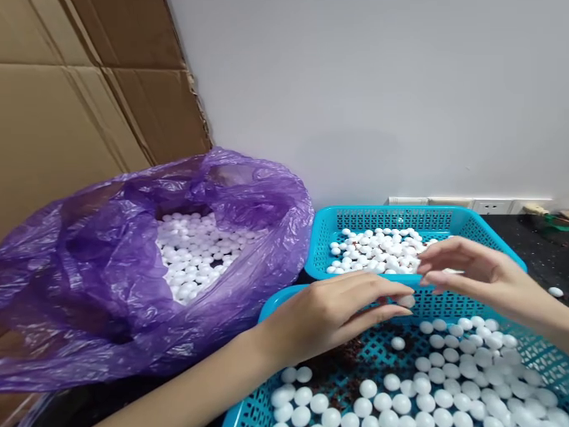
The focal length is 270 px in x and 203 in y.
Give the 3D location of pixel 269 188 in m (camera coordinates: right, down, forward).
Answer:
(-0.019, -0.047, 0.394)

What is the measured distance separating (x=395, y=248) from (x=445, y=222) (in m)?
0.14

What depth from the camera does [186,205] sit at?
519 mm

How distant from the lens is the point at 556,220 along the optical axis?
0.41m

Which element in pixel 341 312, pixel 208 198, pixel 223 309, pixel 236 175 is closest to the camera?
pixel 341 312

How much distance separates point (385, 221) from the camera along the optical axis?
47.0 centimetres

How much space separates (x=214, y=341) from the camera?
11.68 inches

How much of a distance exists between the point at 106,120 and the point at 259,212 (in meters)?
0.29

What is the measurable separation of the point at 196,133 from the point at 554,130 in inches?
24.57

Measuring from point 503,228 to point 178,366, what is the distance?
564 mm

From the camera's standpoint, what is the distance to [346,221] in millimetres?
484

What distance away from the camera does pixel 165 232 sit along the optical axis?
513 millimetres

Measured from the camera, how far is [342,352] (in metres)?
0.30

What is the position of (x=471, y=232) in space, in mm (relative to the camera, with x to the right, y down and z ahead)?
(312, 47, 395)

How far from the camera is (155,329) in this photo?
0.986ft

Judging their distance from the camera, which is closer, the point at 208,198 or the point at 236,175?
the point at 208,198

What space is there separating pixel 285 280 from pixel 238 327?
71mm

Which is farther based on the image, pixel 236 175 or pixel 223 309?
pixel 236 175

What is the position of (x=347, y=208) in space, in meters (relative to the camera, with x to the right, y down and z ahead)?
(0.115, -0.012, 0.479)

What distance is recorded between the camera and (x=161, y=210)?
1.718 ft

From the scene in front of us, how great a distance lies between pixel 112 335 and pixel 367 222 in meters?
0.38

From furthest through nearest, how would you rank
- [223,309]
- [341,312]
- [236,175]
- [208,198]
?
1. [236,175]
2. [208,198]
3. [223,309]
4. [341,312]
